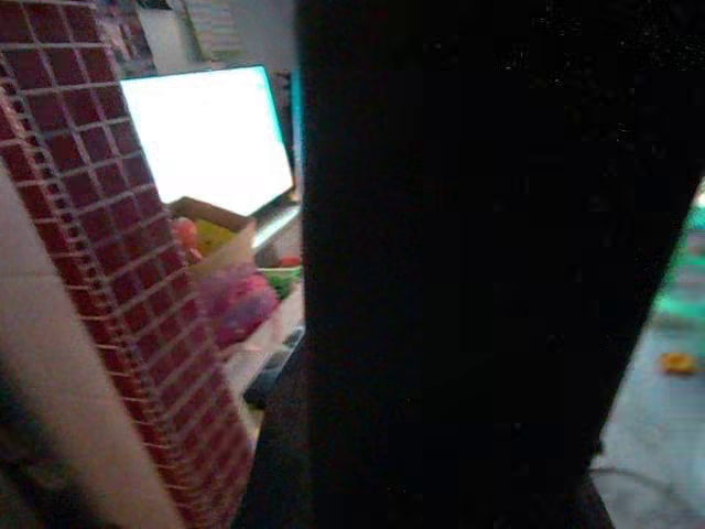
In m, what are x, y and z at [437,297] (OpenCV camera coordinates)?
(0.013, 0.006, 0.066)

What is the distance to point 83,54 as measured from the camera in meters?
0.61

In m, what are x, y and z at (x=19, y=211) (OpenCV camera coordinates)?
(-0.455, -0.066, 0.608)

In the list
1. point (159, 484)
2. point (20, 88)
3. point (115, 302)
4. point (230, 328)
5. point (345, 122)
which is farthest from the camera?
point (230, 328)

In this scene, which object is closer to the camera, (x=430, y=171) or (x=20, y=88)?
(x=430, y=171)

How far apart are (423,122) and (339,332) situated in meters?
0.03

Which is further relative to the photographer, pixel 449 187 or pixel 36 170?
pixel 36 170

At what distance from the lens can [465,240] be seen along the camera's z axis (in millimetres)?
65

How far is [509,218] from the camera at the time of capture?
0.06m

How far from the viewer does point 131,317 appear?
0.66m

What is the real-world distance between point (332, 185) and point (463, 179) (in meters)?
0.02

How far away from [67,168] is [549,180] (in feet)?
2.17

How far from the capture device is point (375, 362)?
66mm

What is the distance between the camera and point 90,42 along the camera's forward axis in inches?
24.32

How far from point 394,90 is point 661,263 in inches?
1.66

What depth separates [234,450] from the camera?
86.7 centimetres

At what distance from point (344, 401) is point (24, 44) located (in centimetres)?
67.7

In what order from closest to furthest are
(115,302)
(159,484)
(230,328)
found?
(115,302)
(159,484)
(230,328)

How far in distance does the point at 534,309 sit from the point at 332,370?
30 mm

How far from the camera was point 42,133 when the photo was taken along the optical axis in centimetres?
55.2

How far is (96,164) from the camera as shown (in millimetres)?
618

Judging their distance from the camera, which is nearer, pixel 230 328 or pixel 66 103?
pixel 66 103

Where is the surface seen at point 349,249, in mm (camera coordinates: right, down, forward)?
(0, -1, 66)
